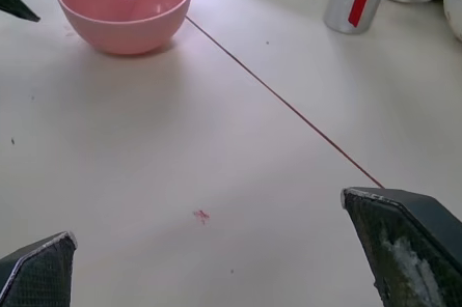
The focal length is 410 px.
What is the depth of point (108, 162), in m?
0.315
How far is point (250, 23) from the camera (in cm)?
42.5
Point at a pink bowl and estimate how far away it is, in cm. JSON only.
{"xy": [123, 0], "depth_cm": 43.4}
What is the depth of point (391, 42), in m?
0.408
